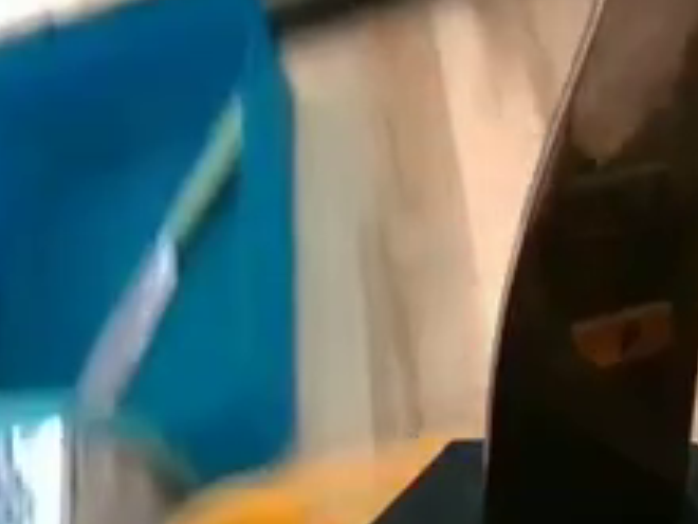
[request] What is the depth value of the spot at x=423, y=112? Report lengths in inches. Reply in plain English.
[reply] I'd say 21.1 in.
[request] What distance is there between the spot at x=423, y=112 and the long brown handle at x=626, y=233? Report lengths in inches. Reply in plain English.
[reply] Just about 18.1 in.
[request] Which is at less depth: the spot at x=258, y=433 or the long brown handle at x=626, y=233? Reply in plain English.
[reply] The long brown handle at x=626, y=233, by the look of it.
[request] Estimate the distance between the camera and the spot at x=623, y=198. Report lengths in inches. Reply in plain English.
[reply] It's roughly 3.2 in from the lens.
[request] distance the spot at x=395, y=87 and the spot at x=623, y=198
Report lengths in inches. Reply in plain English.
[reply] About 18.9 in, straight-line.
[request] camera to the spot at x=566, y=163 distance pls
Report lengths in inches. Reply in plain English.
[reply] I'd estimate 3.2 in.
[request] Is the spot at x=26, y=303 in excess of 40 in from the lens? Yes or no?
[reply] No
